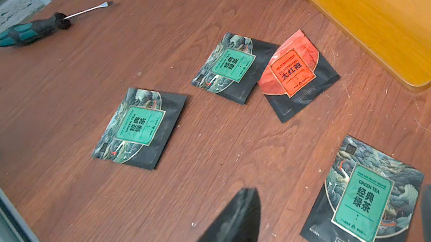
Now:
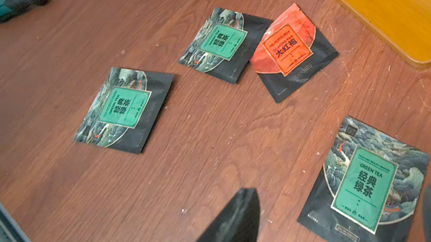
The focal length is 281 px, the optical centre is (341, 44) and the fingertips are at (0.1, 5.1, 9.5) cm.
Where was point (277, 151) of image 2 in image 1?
[281, 169]
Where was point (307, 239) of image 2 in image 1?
out of view
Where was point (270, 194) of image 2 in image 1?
[274, 209]
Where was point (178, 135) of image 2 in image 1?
[190, 152]
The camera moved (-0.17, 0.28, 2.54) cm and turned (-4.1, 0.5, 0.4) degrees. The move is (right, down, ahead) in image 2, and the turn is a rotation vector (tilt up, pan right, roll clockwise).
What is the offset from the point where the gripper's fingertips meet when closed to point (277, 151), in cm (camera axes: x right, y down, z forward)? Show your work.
Same point in image 1: (281, 169)
Lens distortion: small
With the camera's turn undone = (281, 169) rotated by (4.1, -0.5, -0.4) degrees = (281, 146)
Parallax in y = 146 − 151 = -5 px, too small to triangulate
Depth by eye ≈ 25.8 cm
Right of the camera ≈ -5.9 cm
Down from the camera ≈ 9.2 cm
Offset = (right, down, depth) − fingertips = (-5.9, 9.2, 25.8) − (0.1, 5.1, 9.5) = (-6.0, 4.1, 16.3) cm
Between the fingers? no
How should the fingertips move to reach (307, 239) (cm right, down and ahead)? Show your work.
Same point in image 1: out of view, so can't triangulate
Depth by eye ≈ 22.0 cm
Right of the camera ≈ -2.7 cm
Down from the camera ≈ 14.3 cm
Offset = (right, down, depth) − fingertips = (-2.7, 14.3, 22.0) − (0.1, 5.1, 9.5) = (-2.8, 9.2, 12.5) cm
Between the fingers? no
